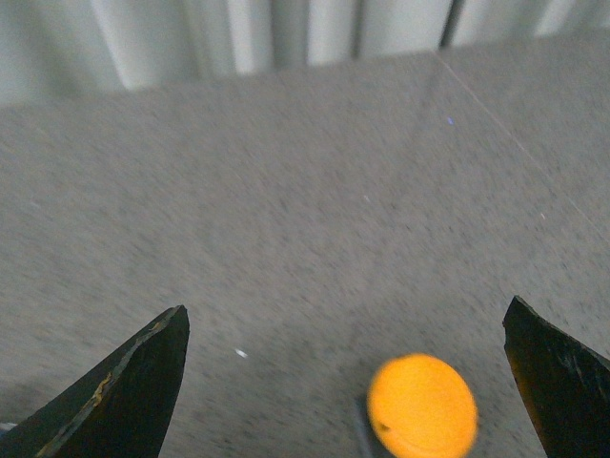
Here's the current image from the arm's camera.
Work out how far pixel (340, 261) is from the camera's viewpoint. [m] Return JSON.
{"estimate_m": 0.265}
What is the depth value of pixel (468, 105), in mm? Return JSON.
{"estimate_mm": 390}
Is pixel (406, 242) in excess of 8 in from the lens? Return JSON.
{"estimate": true}
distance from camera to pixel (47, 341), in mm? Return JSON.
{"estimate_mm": 222}
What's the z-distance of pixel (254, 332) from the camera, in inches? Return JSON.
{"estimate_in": 9.1}
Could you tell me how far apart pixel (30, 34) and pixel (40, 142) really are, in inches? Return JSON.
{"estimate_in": 3.9}
